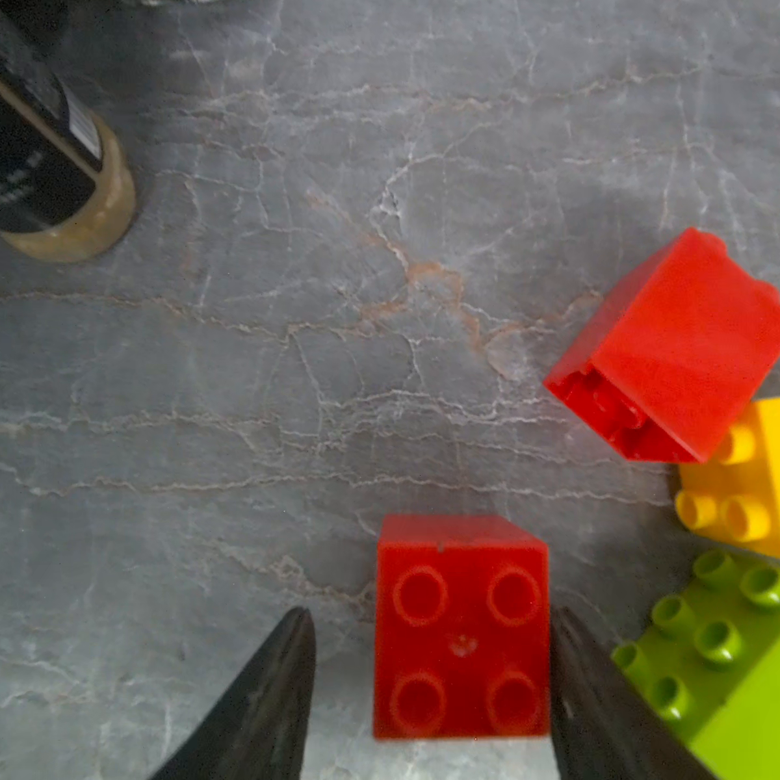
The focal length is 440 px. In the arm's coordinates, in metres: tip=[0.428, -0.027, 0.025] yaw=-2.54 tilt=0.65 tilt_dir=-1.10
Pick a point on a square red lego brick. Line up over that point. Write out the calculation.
Square red lego brick: pixel (461, 628)
Spot straight below the gripper: (423, 639)
Offset right in the picture ≈ 0.005 m
Offset up in the picture ≈ 0.009 m
Picture right, in the arm's axes = (cos(yaw), sin(yaw)) = (cos(-2.54), sin(-2.54)) = (-0.824, -0.566)
Picture up, in the arm's axes = (-sin(yaw), cos(yaw)) = (0.566, -0.824)
Move = offset right × picture right + offset up × picture up = 0.005 × (-0.824, -0.566) + 0.009 × (0.566, -0.824) = (0.001, -0.010) m
Goal = tip + move = (0.428, -0.027) + (0.001, -0.010) = (0.429, -0.037) m
Length of the move = √(0.001² + (-0.010)²) = 0.010 m
Lined up to begin with (within 0.02 m)? 0.010 < 0.02, so yes
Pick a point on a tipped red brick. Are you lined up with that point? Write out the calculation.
Tipped red brick: pixel (681, 345)
Spot straight below the gripper: (423, 639)
Offset right in the picture ≈ 0.055 m
Offset up in the picture ≈ 0.058 m
Picture right, in the arm's axes = (cos(yaw), sin(yaw)) = (cos(-2.54), sin(-2.54)) = (-0.824, -0.566)
Picture up, in the arm's axes = (-sin(yaw), cos(yaw)) = (0.566, -0.824)
Move = offset right × picture right + offset up × picture up = 0.055 × (-0.824, -0.566) + 0.058 × (0.566, -0.824) = (-0.012, -0.079) m
Goal = tip + move = (0.428, -0.027) + (-0.012, -0.079) = (0.416, -0.106) m
Length of the move = √((-0.012)² + (-0.079)²) = 0.080 m
Lined up (within 0.02 m)? 0.080 ≥ 0.02, so no
